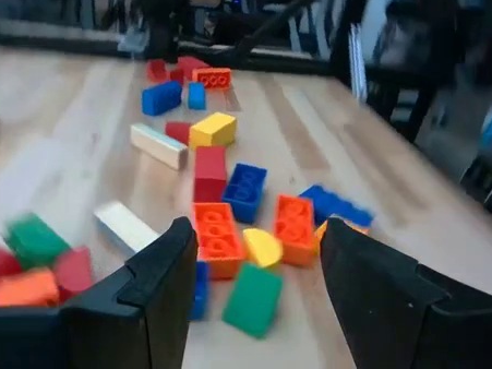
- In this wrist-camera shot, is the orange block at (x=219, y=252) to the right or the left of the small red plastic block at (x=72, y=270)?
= right
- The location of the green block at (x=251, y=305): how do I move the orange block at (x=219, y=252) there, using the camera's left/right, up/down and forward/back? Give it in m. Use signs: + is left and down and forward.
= [-0.020, 0.028, -0.017]
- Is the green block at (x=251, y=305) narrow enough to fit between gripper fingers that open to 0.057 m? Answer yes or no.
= Yes
